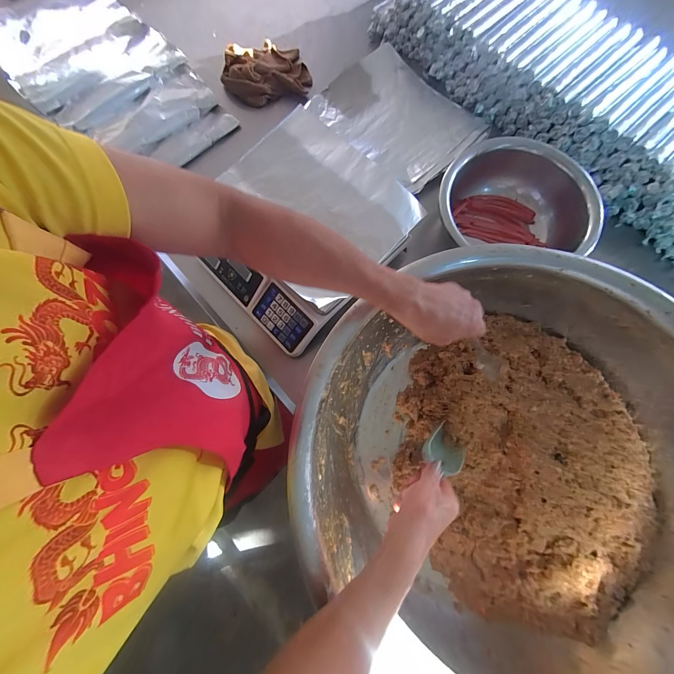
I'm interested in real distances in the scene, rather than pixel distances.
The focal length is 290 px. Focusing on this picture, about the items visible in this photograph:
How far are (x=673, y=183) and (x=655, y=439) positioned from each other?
476 millimetres

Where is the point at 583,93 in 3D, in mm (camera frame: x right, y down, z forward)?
(500, -494, 597)

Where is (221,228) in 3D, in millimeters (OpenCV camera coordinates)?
(-118, -111, 300)

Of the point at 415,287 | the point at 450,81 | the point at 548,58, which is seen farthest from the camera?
the point at 450,81

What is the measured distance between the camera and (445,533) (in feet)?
1.562

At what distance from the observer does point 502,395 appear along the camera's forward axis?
0.492m

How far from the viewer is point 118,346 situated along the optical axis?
8.37 inches

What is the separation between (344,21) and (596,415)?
1080 mm

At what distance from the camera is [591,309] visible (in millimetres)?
480

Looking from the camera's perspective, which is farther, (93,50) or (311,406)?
(93,50)

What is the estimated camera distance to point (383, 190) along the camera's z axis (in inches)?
22.01

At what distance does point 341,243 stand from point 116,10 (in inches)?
40.32

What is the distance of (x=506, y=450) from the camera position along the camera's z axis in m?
0.476

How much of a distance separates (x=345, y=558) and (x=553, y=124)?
90.8cm

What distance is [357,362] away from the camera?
0.510 meters

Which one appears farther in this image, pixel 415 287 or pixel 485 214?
pixel 485 214

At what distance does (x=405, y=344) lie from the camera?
22.72 inches

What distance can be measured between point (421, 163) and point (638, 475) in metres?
0.710

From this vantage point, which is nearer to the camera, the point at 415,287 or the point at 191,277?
the point at 415,287

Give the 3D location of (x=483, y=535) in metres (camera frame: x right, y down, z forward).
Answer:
(0.233, 0.316, 0.467)

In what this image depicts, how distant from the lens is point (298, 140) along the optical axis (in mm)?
593

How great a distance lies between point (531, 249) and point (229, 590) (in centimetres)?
149.0

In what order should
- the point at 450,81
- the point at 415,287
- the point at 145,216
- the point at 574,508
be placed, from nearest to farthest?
1. the point at 145,216
2. the point at 415,287
3. the point at 574,508
4. the point at 450,81
